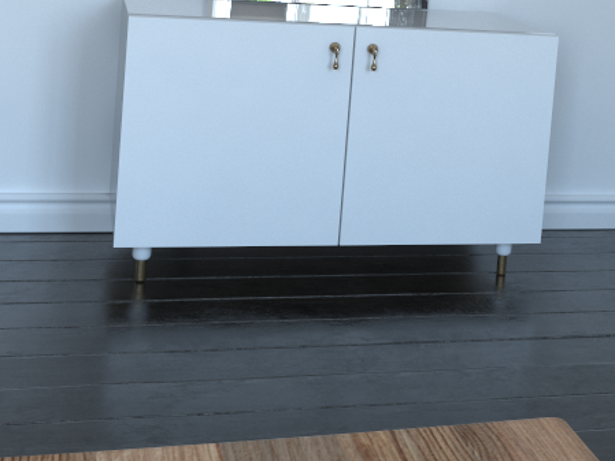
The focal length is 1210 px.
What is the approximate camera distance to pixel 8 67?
369cm

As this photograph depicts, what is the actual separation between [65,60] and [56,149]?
0.89ft

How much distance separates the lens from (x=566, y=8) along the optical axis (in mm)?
3951

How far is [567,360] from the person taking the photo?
304cm

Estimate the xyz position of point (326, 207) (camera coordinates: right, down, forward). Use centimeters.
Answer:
(5, -6, 340)

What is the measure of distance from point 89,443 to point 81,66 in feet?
4.95

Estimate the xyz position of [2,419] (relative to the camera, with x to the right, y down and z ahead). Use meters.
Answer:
(-0.60, 0.36, 2.63)

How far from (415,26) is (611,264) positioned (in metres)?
3.53

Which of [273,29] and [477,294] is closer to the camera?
[273,29]

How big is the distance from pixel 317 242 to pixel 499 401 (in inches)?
32.6

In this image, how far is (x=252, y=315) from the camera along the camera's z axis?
3245mm

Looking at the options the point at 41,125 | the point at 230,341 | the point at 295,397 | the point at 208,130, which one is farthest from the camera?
the point at 41,125

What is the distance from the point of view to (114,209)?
3400 millimetres

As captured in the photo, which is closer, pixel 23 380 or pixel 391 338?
pixel 23 380

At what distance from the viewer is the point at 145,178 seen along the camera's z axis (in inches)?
130

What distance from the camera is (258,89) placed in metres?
3.27

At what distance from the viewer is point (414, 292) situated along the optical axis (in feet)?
11.4

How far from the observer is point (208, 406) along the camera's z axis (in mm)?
2715

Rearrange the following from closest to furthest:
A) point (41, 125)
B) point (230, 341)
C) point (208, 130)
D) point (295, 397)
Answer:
point (295, 397), point (230, 341), point (208, 130), point (41, 125)

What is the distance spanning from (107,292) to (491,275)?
109 cm

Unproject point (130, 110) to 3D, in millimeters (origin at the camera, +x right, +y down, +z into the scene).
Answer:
(-459, -315, 3229)

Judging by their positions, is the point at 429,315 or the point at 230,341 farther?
the point at 429,315

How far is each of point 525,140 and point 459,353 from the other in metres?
0.72
